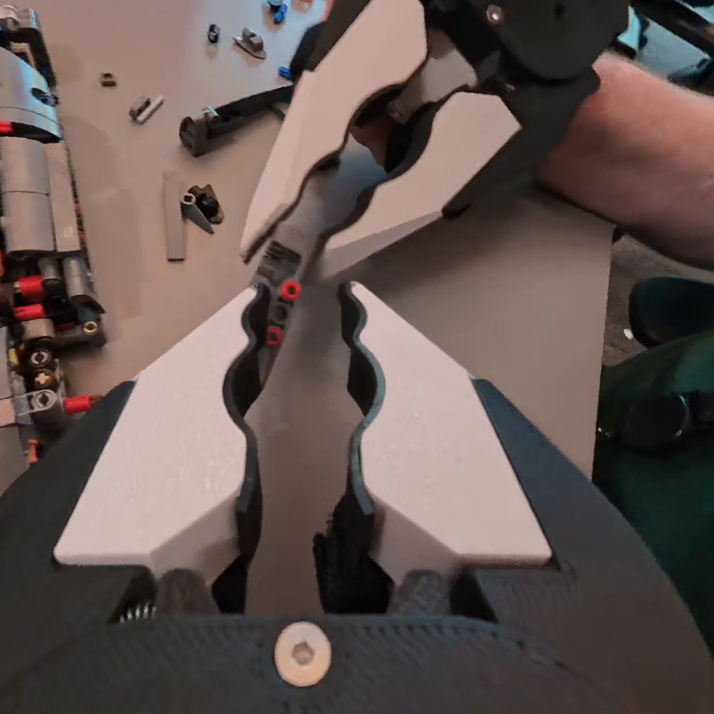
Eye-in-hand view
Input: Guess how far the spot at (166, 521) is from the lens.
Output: 65 mm.
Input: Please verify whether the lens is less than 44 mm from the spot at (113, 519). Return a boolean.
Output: False
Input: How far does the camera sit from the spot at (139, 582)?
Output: 60 mm.
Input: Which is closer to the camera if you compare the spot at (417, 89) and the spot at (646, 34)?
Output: The spot at (417, 89).
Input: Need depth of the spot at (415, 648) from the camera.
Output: 52 mm.
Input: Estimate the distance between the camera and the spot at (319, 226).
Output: 244 mm.
